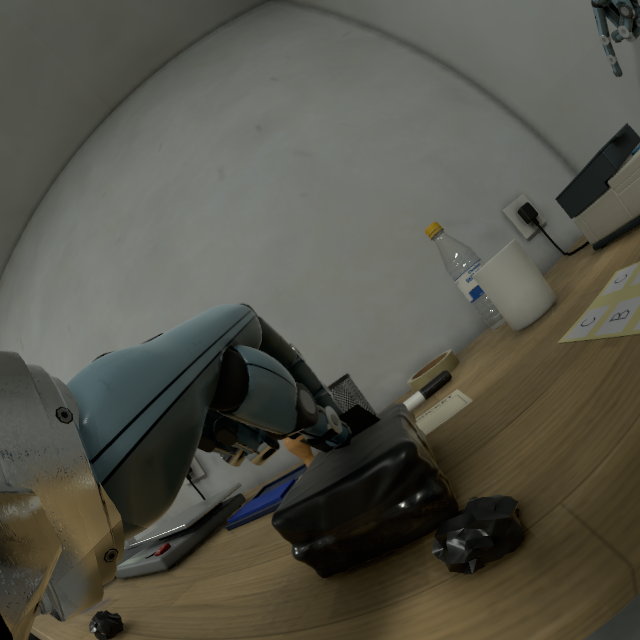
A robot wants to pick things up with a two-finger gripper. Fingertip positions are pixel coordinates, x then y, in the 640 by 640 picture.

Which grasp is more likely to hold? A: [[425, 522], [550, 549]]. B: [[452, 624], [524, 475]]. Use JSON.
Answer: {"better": "B", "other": "blocked"}

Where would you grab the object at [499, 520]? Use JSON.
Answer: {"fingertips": [[424, 597], [540, 485]]}

